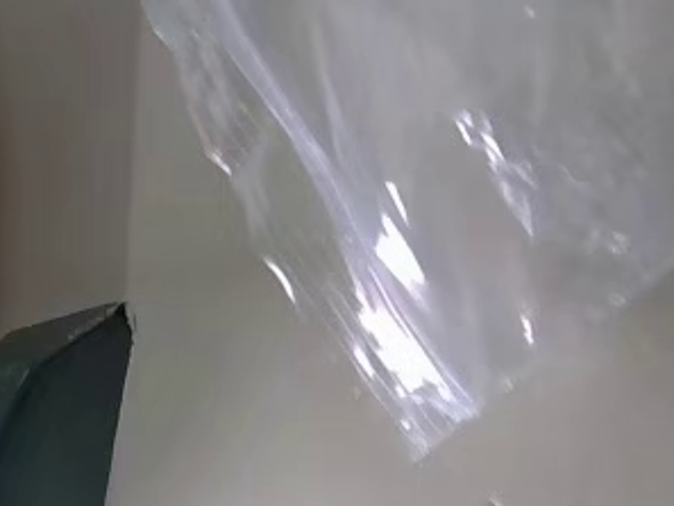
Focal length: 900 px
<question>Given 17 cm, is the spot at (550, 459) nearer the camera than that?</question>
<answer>yes</answer>
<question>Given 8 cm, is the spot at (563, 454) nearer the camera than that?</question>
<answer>no</answer>
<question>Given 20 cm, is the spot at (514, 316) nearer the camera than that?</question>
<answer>yes</answer>
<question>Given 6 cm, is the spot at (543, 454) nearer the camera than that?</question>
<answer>no</answer>
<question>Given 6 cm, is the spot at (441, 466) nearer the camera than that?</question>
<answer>no</answer>
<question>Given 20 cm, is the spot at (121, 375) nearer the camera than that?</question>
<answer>yes</answer>
